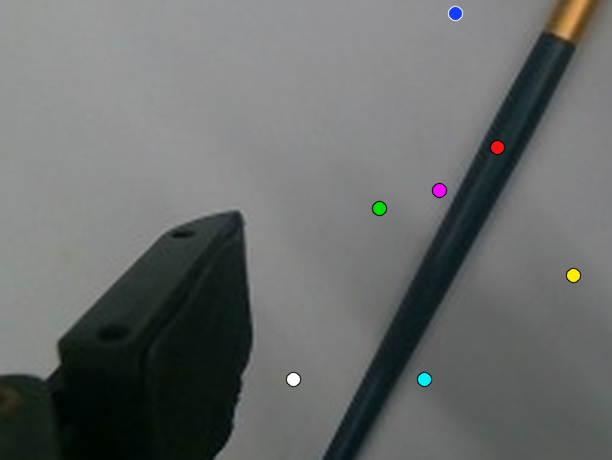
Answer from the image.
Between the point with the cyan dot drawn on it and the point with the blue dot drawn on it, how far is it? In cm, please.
Close to 7.5 cm.
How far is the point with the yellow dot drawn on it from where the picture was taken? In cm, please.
Maybe 12.7 cm.
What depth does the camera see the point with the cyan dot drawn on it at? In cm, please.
About 13.4 cm.
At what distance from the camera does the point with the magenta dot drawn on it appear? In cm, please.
The camera is 13.2 cm from the point with the magenta dot drawn on it.
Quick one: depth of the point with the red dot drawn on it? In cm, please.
Its depth is about 12.7 cm.
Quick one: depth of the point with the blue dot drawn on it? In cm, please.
Somewhere near 13.0 cm.
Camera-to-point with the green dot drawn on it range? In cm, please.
13.5 cm.
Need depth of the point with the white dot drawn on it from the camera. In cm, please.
Depth: 14.1 cm.
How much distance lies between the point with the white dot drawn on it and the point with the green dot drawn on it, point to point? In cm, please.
approx 4.0 cm
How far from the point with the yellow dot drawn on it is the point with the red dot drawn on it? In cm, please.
It's about 3.0 cm.
